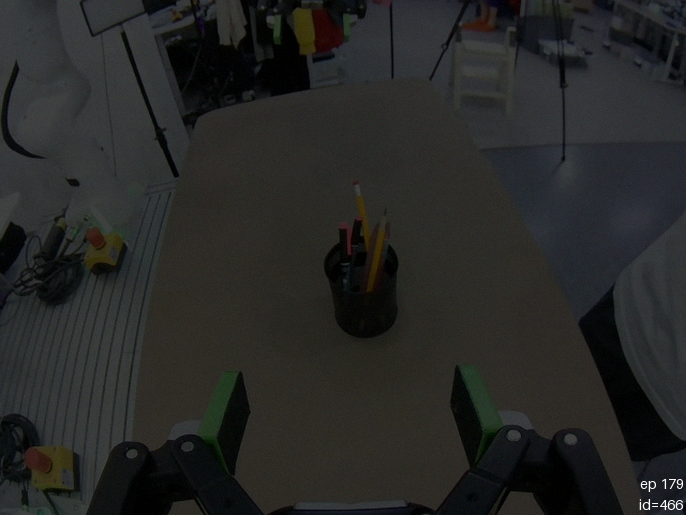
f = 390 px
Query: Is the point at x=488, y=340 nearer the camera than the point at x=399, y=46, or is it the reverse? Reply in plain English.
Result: Out of the point at x=488, y=340 and the point at x=399, y=46, closest to the camera is the point at x=488, y=340.
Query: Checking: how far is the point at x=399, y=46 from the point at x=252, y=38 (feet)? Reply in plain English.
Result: As the crow flies, the point at x=399, y=46 to the point at x=252, y=38 is 7.2 ft.
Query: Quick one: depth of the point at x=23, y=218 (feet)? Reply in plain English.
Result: The distance between the lens and the point at x=23, y=218 is 5.0 ft.
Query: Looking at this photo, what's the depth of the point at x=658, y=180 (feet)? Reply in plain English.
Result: The point at x=658, y=180 is at a depth of 6.5 ft.
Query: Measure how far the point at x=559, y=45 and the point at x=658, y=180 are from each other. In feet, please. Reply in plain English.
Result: The direct distance between the point at x=559, y=45 and the point at x=658, y=180 works out to 3.8 ft.
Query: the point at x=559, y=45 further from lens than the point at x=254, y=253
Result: Yes
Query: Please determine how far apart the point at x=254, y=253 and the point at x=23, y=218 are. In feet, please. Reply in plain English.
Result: The real-world distance between the point at x=254, y=253 and the point at x=23, y=218 is approximately 5.8 ft.
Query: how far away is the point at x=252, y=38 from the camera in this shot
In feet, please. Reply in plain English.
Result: Seen from the camera, the point at x=252, y=38 lies at a depth of 5.6 ft.
